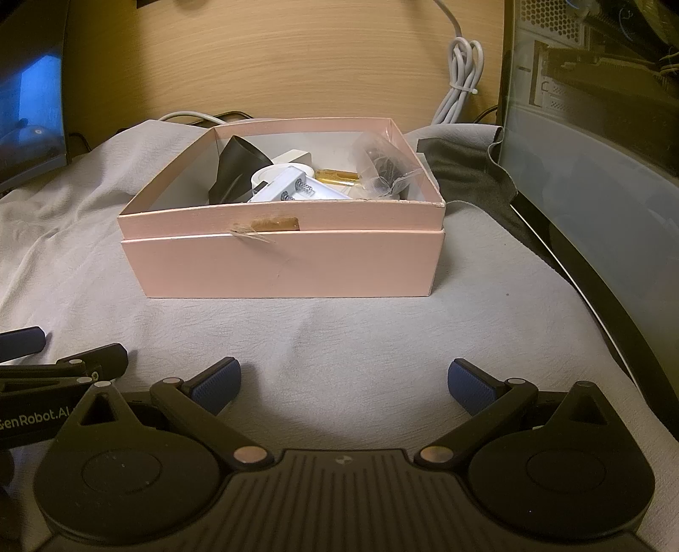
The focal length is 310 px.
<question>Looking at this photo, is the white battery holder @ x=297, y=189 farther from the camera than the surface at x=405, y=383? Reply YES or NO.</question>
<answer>YES</answer>
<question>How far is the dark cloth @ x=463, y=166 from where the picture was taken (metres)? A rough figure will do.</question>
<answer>Its depth is about 0.34 metres.</answer>
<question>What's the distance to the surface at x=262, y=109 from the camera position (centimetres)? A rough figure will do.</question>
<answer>About 38 centimetres from the camera.</answer>
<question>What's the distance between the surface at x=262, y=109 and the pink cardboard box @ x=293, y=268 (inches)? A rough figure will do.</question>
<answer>12 inches</answer>
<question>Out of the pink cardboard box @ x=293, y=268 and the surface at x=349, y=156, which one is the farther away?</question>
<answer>I think the surface at x=349, y=156.</answer>
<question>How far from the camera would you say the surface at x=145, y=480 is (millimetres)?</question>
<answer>42 millimetres, roughly.</answer>
